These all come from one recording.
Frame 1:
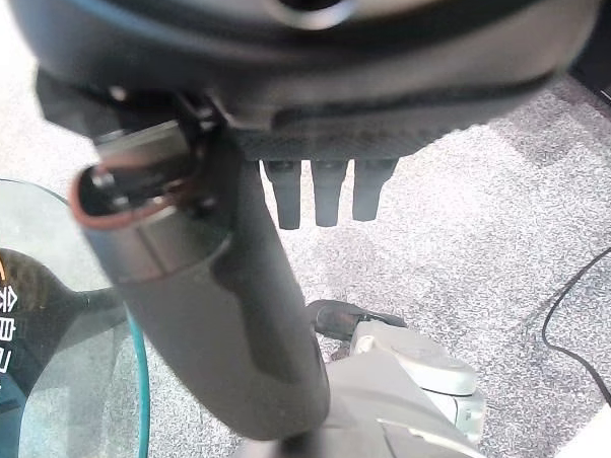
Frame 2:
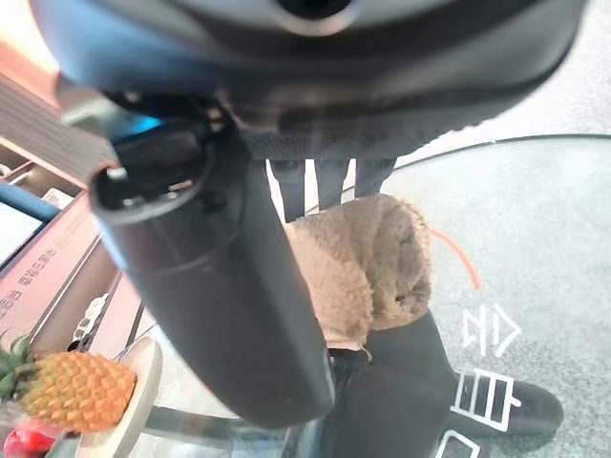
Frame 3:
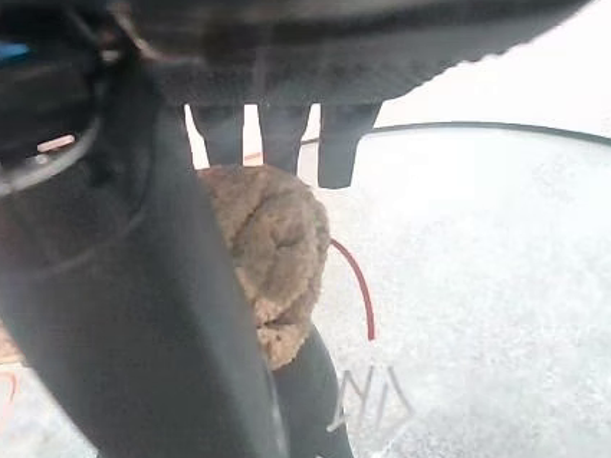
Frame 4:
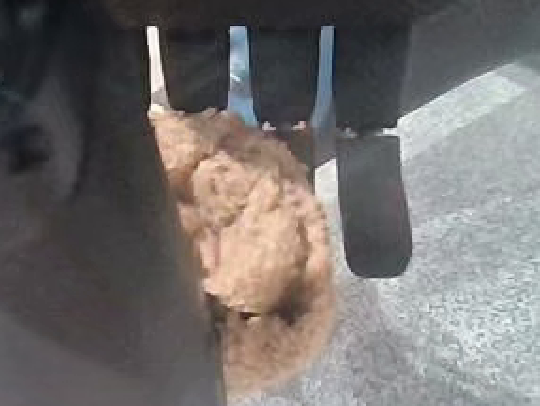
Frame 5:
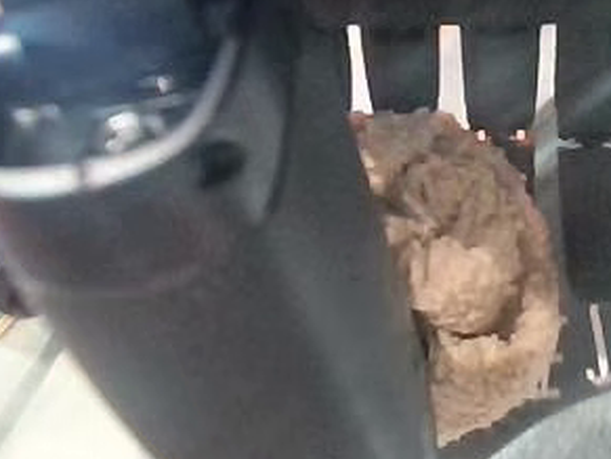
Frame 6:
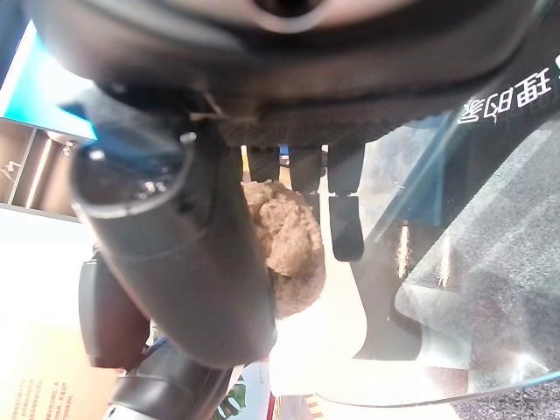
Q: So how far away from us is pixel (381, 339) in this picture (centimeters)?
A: 35 cm.
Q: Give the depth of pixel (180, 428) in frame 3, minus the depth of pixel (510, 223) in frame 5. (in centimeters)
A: -3 cm.
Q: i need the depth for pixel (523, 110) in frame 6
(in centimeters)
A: 23 cm.
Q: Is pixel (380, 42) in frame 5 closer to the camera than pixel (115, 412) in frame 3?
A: No.
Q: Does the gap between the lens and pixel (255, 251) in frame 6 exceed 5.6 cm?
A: Yes.
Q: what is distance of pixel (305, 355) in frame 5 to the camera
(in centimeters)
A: 7 cm.
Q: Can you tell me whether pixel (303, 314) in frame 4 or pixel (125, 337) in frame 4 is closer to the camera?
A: Pixel (125, 337) in frame 4.
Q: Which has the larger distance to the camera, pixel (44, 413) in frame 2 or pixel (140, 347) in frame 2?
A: Pixel (140, 347) in frame 2.
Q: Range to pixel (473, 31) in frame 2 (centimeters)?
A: 4 cm.
